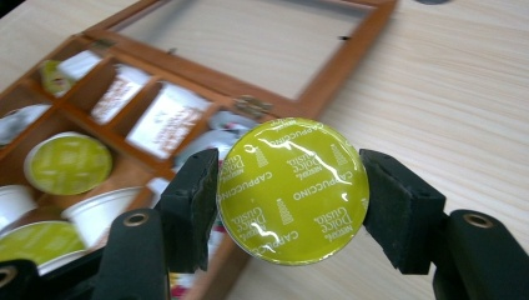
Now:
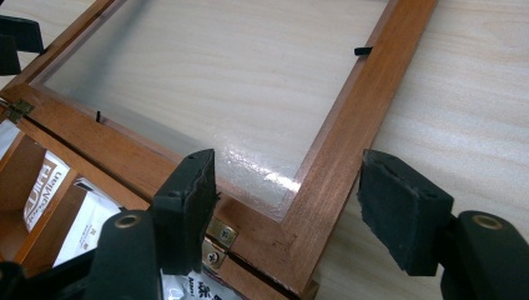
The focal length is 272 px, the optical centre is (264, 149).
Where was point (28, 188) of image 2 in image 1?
[98, 96]
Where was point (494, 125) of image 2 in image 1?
[409, 90]
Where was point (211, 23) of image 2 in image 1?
[241, 20]
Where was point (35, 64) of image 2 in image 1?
[110, 20]
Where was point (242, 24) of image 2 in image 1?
[264, 24]
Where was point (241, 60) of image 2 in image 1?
[262, 44]
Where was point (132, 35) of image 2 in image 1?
[177, 20]
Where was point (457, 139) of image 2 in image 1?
[390, 95]
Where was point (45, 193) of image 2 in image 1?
[116, 98]
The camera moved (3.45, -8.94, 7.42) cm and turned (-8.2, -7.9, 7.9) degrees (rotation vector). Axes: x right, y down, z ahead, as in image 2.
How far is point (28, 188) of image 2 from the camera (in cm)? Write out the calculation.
Same point in image 1: (98, 96)
Lens distortion: small
Corrected for the turn = (98, 96) rotated by (8.2, 7.9, -7.9) degrees = (134, 80)
Shift in y = 80 - 188 = -108 px
Pixels from centre = 80 - 149 = -69 px
Depth = (focal length * move down - pixels from centre * move ahead) / shift = (272 * (-8.94) - (-69) * 7.42) / (-108) = (-2431.68 - (-511.98)) / (-108) = -1919.7 / (-108) = 17.8 cm
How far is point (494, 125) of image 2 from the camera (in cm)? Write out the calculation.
Same point in image 1: (409, 90)
Lens distortion: small
Corrected for the turn = (409, 90) rotated by (8.2, 7.9, -7.9) degrees = (456, 15)
Shift in y = 15 - 125 = -110 px
Pixels from centre = 15 - 149 = -134 px
Depth = (focal length * move down - pixels from centre * move ahead) / shift = (272 * (-8.94) - (-134) * 7.42) / (-110) = (-2431.68 - (-994.28)) / (-110) = -1437.4 / (-110) = 13.1 cm
